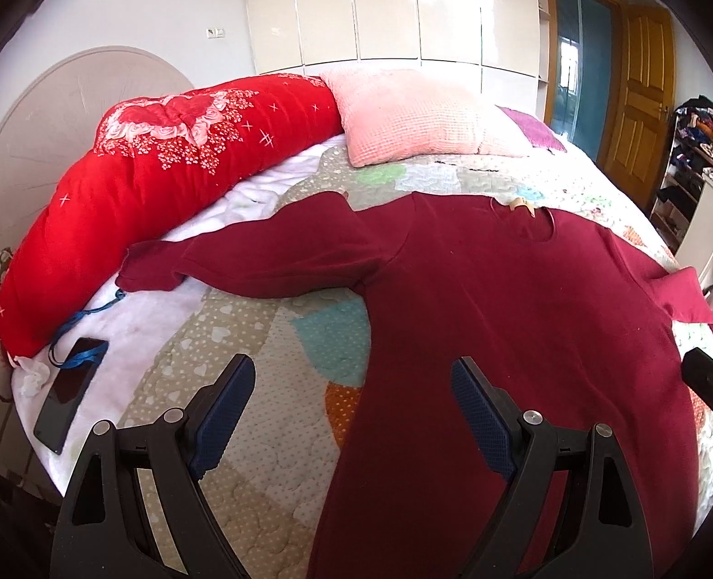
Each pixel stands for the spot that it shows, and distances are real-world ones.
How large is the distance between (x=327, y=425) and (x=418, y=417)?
60 mm

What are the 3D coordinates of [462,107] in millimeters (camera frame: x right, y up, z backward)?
(203, 348, -428)

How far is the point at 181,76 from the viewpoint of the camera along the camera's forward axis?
1.033m

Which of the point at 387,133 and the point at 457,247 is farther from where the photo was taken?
the point at 387,133

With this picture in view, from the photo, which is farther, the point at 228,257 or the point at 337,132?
the point at 337,132

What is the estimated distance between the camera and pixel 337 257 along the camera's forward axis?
0.842 feet

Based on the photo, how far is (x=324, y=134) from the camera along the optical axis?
22.91 inches

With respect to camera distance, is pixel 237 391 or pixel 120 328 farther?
pixel 120 328

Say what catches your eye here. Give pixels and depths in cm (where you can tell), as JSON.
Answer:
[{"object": "dark red long-sleeved sweater", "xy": [507, 319], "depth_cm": 21.1}, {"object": "blue strap", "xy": [84, 358]}, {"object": "pink pillow", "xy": [411, 113], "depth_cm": 42.1}, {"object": "red bolster", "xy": [174, 173], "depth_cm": 31.5}]

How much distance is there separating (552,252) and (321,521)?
13.43 inches

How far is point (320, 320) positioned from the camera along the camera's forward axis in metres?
0.241

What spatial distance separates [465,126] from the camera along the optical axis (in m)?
0.442

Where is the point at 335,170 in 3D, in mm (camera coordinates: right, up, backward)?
(-36, 209, -462)

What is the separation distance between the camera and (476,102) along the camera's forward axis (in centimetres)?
43.7

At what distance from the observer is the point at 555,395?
156 mm

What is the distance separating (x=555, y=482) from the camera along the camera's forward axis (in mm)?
111

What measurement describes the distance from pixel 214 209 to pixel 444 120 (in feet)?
1.418

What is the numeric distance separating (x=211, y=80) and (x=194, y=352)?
1957mm
